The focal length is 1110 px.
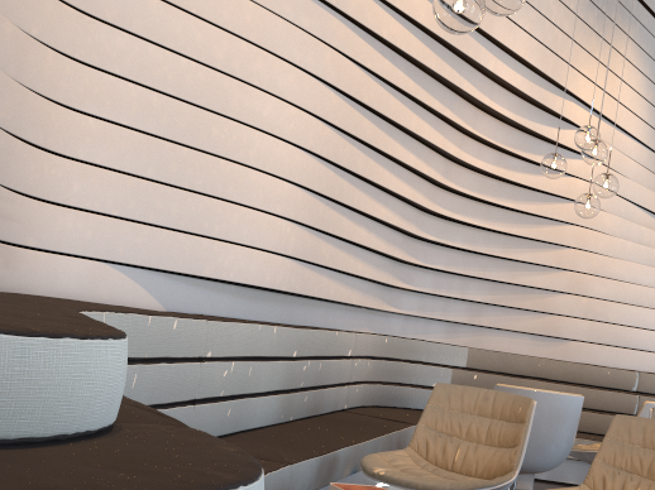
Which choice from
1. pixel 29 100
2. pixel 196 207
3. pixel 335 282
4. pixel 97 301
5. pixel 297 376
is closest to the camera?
pixel 29 100

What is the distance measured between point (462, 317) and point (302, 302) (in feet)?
7.73

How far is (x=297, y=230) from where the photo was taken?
5.77 metres

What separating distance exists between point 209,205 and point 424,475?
5.00 feet

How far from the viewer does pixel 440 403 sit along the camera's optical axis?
16.9ft

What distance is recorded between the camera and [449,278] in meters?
8.36

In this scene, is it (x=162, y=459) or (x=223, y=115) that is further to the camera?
(x=223, y=115)

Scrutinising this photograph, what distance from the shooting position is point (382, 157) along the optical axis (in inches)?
262

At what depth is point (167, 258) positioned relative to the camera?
482cm

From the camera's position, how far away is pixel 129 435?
2025mm

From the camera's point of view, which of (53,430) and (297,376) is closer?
(53,430)

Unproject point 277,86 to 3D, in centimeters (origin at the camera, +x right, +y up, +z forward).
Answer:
(-23, 74, 537)

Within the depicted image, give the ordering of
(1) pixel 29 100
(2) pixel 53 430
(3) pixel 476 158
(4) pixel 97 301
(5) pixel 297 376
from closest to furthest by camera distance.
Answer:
(2) pixel 53 430, (1) pixel 29 100, (4) pixel 97 301, (5) pixel 297 376, (3) pixel 476 158

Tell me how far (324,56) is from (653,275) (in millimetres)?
4666

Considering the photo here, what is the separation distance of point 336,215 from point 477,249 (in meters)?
2.28

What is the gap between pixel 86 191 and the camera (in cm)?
442

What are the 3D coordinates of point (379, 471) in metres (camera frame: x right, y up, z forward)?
(0.22, -0.96, 4.68)

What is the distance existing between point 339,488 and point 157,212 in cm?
143

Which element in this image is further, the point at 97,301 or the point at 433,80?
the point at 433,80

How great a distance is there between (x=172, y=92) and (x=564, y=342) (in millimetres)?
4859

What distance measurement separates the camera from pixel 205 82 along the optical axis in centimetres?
493

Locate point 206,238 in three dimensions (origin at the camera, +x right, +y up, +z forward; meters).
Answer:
(-0.56, 0.03, 5.28)

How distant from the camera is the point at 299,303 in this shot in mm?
6423
